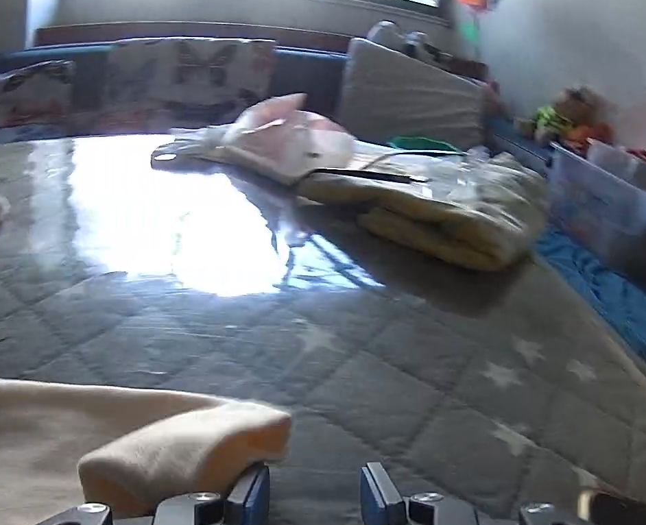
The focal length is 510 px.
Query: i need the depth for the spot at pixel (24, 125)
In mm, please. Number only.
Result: 1569
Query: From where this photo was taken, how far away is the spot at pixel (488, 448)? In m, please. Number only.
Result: 0.206
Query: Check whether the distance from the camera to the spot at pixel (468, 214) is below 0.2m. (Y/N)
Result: N
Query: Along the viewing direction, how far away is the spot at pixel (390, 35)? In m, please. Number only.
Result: 1.992
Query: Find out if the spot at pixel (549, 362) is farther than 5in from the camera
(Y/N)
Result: Y
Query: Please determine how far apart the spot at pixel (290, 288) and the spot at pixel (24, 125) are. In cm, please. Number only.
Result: 172.2
